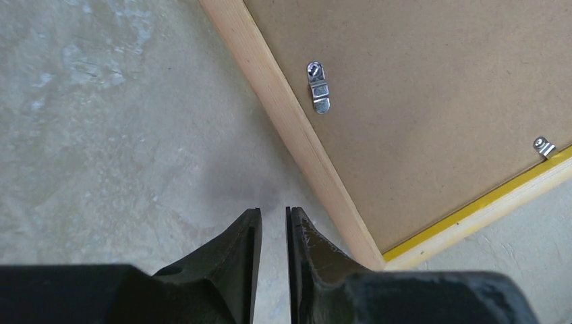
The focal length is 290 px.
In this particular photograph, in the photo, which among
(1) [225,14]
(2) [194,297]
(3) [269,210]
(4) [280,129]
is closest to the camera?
(2) [194,297]

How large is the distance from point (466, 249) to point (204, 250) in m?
0.20

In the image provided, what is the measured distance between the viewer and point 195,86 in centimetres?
13.4

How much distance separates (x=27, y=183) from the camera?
0.14 meters

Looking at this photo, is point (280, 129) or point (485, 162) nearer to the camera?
point (280, 129)

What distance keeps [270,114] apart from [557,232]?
238 mm

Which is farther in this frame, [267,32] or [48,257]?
[48,257]

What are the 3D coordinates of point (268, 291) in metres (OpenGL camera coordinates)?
(-0.014, -0.082, -0.188)

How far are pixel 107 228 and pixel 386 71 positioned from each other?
167 millimetres

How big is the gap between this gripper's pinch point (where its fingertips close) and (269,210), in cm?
1.8

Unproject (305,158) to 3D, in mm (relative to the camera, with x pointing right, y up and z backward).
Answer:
(8, 3, -149)

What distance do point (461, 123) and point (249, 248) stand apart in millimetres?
136

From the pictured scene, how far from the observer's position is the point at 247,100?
0.14 metres

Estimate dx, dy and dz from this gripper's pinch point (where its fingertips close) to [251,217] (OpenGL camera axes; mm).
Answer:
(-9, 3, 25)

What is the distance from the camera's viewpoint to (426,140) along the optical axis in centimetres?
16.2

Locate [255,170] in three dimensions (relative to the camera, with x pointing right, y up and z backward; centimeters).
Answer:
(-1.9, -0.3, -15.5)

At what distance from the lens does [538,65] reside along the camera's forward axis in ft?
0.51

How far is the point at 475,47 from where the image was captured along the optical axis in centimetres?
14.7

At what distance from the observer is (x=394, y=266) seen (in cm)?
17.5

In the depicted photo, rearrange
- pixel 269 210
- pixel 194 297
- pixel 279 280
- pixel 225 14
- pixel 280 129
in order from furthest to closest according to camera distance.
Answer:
pixel 279 280, pixel 269 210, pixel 280 129, pixel 225 14, pixel 194 297

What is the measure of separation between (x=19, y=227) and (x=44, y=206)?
0.058ft

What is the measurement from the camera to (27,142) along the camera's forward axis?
0.430ft

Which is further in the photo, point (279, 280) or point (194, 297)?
point (279, 280)

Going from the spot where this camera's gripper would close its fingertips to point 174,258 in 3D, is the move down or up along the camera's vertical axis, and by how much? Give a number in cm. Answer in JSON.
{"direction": "down", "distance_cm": 2.9}

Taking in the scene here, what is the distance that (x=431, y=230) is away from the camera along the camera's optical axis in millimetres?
179

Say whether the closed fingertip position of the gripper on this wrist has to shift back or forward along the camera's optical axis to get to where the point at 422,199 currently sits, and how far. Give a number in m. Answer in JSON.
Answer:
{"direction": "forward", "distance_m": 0.026}
